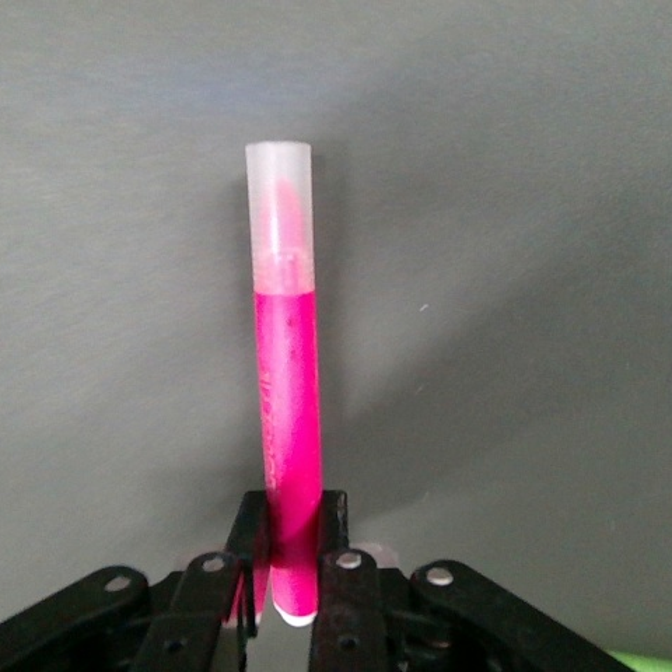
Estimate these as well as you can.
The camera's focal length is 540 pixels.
Side to side, the width of the pink marker is about 1.5 centimeters.
The longest measurement of the pink marker is around 13.0 centimeters.
The camera's distance to the pink marker comes out to 12.3 centimeters.
